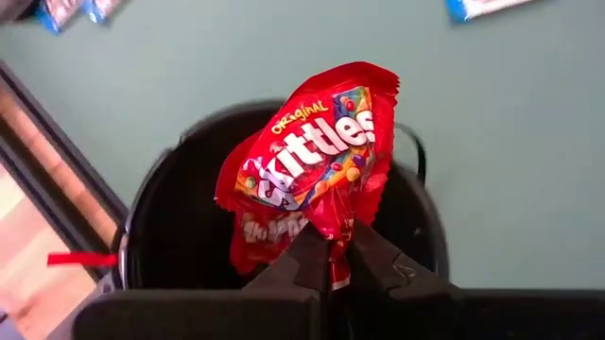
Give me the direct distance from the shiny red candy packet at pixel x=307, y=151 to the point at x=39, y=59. Roughly 40.2cm in a straight line.
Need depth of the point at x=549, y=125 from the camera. Approximately 27.0cm.
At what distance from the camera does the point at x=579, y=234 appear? 26.3cm, roughly.
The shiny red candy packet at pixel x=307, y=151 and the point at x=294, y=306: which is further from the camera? The shiny red candy packet at pixel x=307, y=151, it's more distant.
